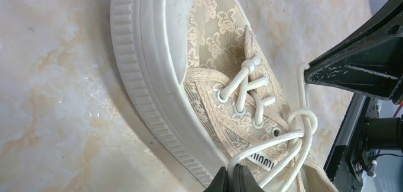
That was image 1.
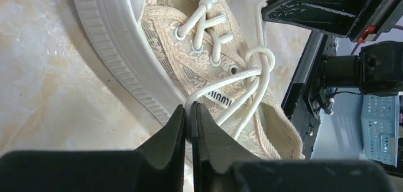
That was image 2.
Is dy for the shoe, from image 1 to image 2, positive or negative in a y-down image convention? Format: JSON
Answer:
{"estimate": "negative"}
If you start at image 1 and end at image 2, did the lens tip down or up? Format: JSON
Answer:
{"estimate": "down"}
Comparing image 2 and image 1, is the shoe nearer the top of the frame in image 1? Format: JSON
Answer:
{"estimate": "no"}
